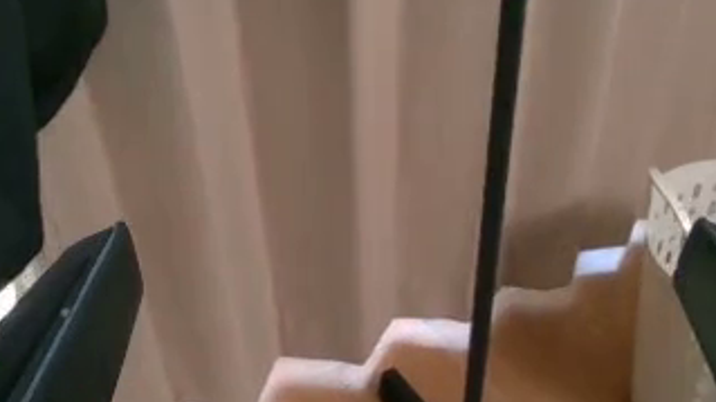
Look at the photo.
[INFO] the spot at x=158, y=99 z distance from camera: 0.76 m
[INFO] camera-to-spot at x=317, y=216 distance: 0.96 m
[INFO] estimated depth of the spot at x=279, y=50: 0.86 m
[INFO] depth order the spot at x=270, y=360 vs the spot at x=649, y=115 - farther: the spot at x=649, y=115
